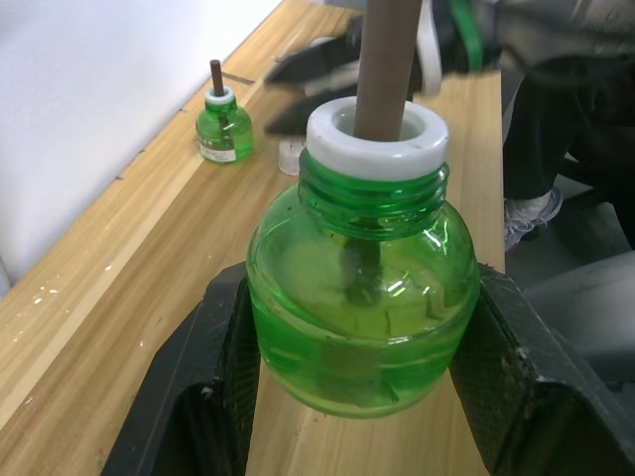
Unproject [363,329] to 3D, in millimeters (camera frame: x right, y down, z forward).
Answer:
(8, 15, 65)

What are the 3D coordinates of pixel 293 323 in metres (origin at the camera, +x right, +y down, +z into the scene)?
(-0.004, 0.015, 0.067)

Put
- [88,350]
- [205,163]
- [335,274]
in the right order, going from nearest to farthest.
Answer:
[335,274] → [88,350] → [205,163]

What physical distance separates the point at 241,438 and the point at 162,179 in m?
0.27

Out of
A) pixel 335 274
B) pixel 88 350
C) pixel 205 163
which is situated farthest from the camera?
pixel 205 163

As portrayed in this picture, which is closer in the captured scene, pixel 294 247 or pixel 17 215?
pixel 294 247

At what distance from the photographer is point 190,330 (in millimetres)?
66

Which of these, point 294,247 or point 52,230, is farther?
point 52,230

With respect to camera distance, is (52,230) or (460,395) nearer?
(460,395)

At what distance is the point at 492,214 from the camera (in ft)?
0.96

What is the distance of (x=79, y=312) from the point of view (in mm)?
227

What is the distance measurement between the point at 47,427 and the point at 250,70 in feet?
1.12

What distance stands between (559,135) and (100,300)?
90.3cm

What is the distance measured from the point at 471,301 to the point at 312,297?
0.03 metres

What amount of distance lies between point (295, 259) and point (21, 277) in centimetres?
25.4

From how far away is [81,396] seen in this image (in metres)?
0.20

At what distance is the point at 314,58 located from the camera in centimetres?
23.7

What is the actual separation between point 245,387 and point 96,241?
0.23 meters

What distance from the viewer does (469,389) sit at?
0.08 metres

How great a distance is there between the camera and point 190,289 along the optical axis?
243 mm

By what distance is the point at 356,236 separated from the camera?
2.45 inches

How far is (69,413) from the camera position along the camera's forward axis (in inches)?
7.70

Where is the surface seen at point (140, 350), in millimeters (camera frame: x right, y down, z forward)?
(-98, 63, 216)
